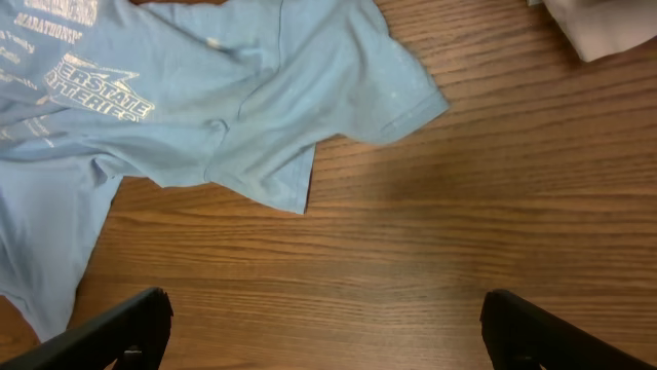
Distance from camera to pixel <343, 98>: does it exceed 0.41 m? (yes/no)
no
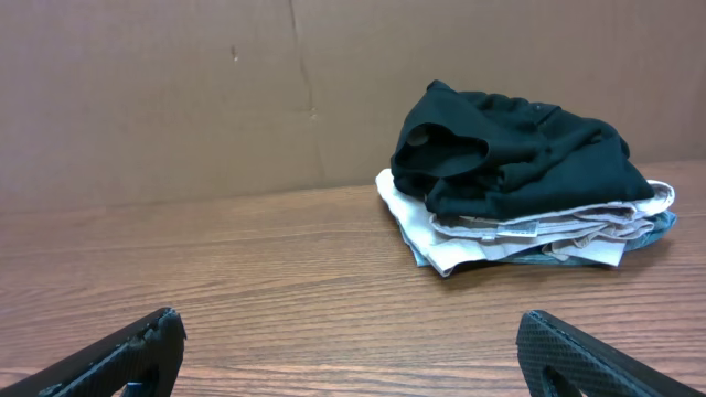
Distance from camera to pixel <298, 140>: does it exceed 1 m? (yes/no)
no
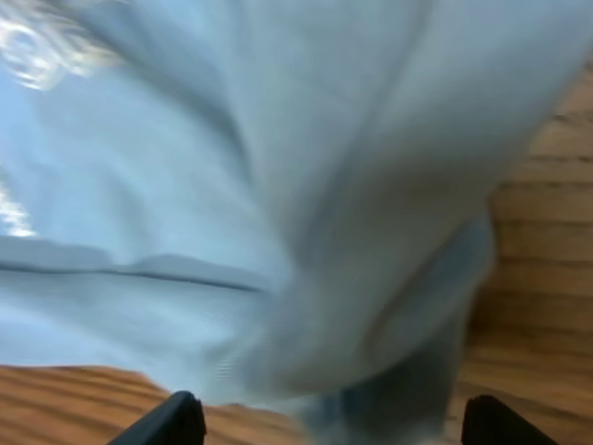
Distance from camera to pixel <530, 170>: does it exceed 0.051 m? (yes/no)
yes
